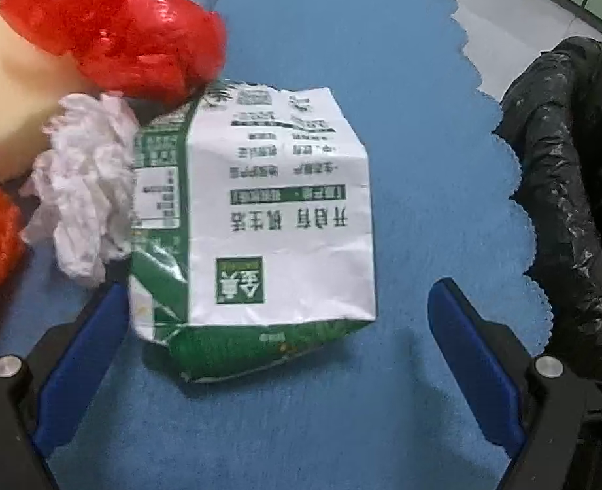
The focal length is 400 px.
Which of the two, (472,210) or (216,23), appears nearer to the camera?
(216,23)

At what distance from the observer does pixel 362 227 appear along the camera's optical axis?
0.369 feet

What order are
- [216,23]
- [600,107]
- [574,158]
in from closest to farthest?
[216,23] < [574,158] < [600,107]

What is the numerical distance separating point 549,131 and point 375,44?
109mm

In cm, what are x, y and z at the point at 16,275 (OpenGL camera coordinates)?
(-10.8, -1.7, -12.5)

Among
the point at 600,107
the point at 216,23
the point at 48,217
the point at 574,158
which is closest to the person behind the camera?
the point at 48,217

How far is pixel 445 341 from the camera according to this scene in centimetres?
10.7

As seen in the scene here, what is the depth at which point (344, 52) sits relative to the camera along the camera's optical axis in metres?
0.199

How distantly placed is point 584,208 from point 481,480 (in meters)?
0.112

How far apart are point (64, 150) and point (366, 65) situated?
0.156 metres

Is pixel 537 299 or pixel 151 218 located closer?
pixel 151 218

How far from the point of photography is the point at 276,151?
111 millimetres

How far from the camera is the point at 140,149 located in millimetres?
109

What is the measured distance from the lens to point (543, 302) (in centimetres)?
13.6

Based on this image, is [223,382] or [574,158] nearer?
[223,382]

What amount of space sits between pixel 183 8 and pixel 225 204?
0.072m

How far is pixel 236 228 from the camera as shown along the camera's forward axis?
10.9cm

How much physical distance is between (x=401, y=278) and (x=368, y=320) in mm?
37

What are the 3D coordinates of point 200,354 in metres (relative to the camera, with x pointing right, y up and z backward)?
(-0.027, -0.030, -0.104)

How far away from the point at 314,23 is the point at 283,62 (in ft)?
0.148

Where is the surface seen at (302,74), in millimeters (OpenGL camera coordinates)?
(2, 84, -187)

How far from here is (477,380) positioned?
0.280 feet

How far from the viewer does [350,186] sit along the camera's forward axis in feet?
0.369
